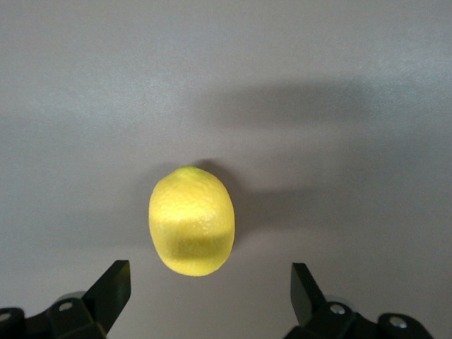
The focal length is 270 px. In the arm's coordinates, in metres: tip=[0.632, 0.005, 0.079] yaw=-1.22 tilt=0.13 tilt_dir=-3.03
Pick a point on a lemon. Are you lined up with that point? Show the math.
Lemon: pixel (192, 224)
Spot straight below the gripper: (214, 251)
Error right in the picture: about -0.014 m
Error up in the picture: about 0.022 m
Picture right, in the arm's axes = (cos(yaw), sin(yaw)) = (cos(-1.22), sin(-1.22)) = (0.344, -0.939)
Picture up, in the arm's axes = (-sin(yaw), cos(yaw)) = (0.939, 0.344)
Move = error right * picture right + error up * picture up = -0.014 * (0.344, -0.939) + 0.022 * (0.939, 0.344) = (0.016, 0.021) m
New position = tip + move = (0.632, 0.005) + (0.016, 0.021) = (0.648, 0.026) m
Length of the move = sqrt(0.016^2 + 0.021^2) = 0.026 m
Lined up (within 0.02 m)? 0.026 >= 0.02, so no
